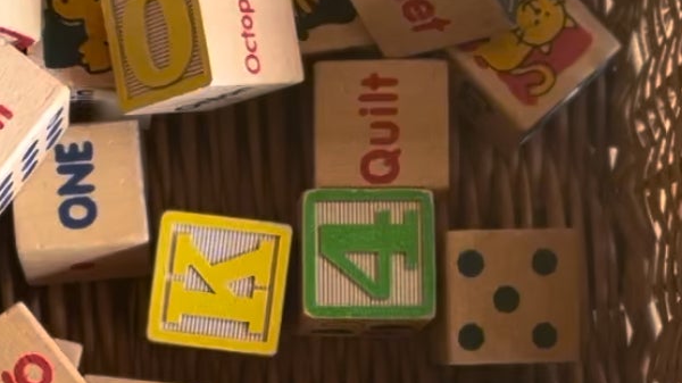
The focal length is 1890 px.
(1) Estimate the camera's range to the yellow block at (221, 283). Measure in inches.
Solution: 20.9 inches.
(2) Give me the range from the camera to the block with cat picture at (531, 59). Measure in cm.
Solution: 52.8 centimeters.
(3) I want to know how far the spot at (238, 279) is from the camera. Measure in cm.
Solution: 53.0 centimeters.
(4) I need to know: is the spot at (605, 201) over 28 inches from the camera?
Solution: No.
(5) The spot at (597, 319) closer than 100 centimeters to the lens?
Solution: Yes.
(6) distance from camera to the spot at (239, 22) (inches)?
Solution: 20.4 inches.
